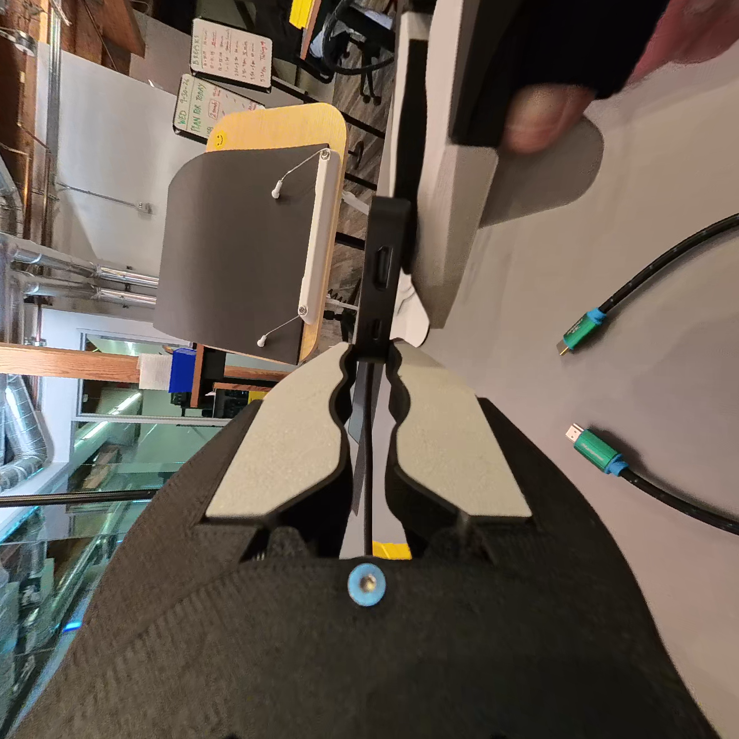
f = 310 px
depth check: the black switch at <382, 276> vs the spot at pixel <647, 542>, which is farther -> The spot at pixel <647, 542>
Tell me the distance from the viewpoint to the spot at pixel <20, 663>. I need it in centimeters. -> Approximately 349 centimeters
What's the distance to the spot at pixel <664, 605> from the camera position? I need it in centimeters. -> Approximately 19 centimeters
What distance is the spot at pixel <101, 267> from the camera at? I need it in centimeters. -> Approximately 350 centimeters
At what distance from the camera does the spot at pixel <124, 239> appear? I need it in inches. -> Approximately 147 inches
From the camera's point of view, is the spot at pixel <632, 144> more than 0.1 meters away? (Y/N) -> Y
